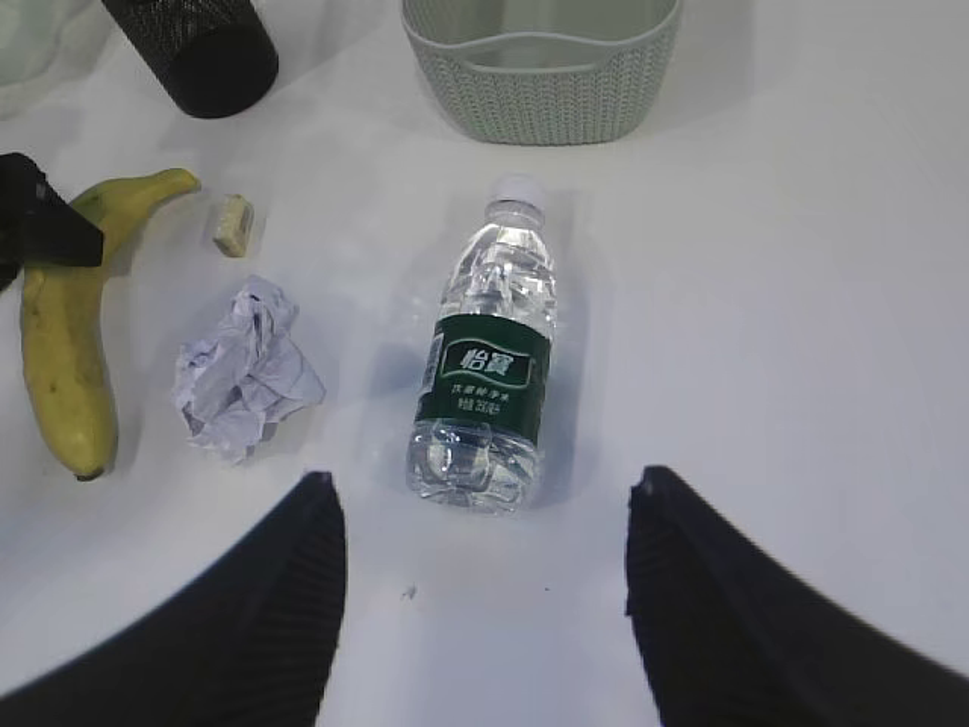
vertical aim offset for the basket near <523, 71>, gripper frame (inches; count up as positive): 1.5
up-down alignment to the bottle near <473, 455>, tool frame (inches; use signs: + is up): -4.4
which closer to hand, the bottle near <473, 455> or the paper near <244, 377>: bottle
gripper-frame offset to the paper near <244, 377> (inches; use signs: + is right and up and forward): (-4.5, -4.0, 9.3)
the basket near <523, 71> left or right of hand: right
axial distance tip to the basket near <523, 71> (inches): 12.2
